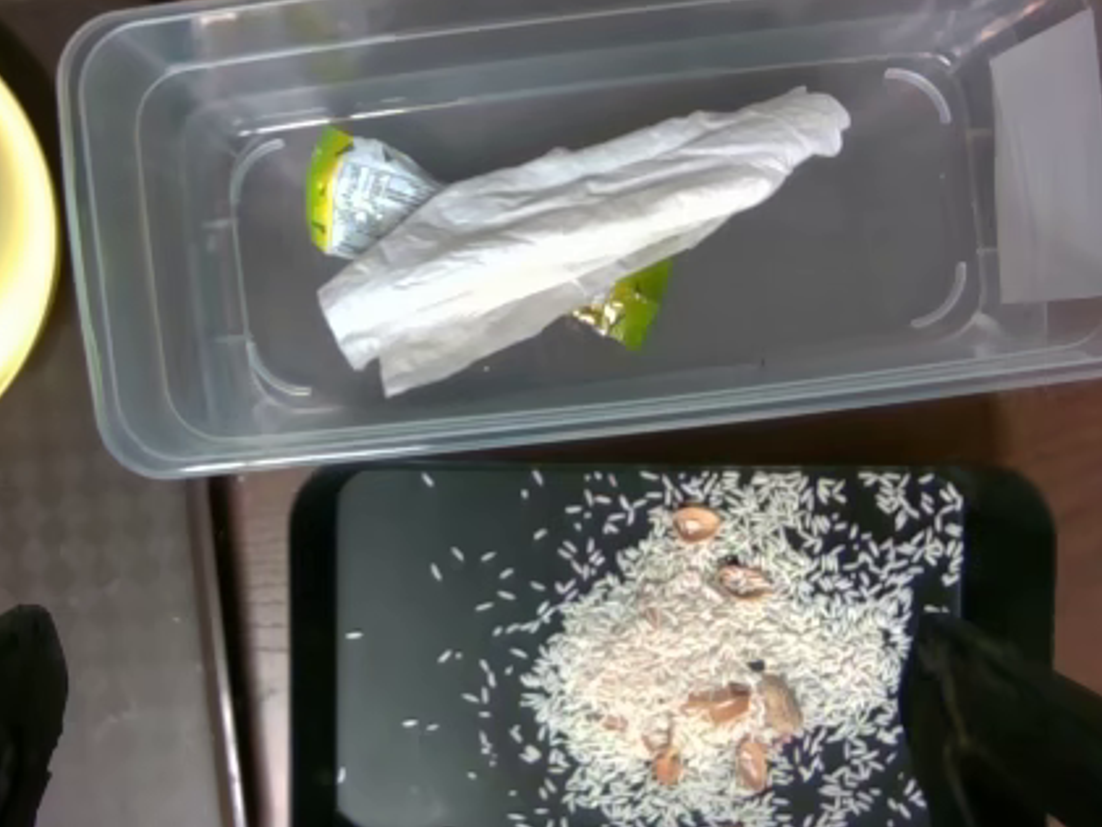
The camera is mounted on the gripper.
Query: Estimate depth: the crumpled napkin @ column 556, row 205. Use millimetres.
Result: 298 millimetres.
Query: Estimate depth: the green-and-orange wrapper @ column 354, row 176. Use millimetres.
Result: 310 millimetres.
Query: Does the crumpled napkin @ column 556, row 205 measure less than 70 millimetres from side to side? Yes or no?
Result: Yes.
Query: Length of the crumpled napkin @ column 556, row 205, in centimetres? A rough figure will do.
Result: 20 centimetres.
